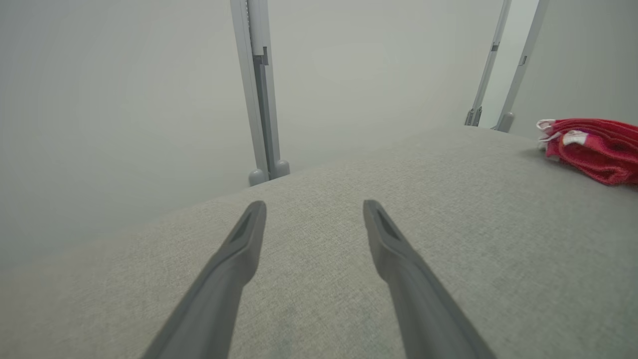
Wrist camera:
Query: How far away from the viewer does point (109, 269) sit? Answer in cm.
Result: 19.7 cm
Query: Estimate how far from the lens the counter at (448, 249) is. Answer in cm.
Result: 20.0 cm
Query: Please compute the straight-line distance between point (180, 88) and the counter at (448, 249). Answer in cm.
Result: 49.8 cm
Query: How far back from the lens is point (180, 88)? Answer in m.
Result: 0.444 m
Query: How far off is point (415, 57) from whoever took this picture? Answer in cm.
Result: 76.2 cm
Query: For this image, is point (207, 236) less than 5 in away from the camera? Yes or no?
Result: No
